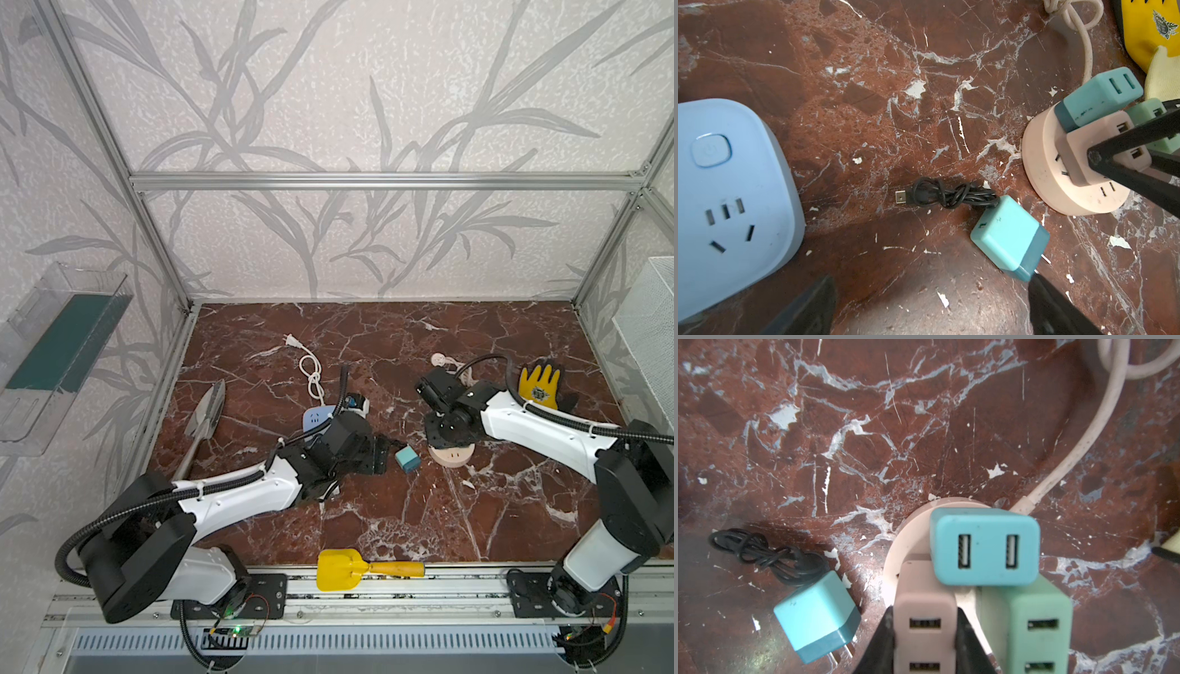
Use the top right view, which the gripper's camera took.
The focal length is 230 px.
I need to line up with the blue power strip at 697,202. How far sideways, in centimeters? -> 12 centimetres left
How far in front of the tool tip does the blue power strip at 697,202 sit along the gripper's pointing direction, ignoring sideways offset, in centimeters? -> Approximately 3 centimetres
What vertical correction in the tool frame aligns the tool tip with the blue power strip at 697,202, in centimeters? -> 2 centimetres up
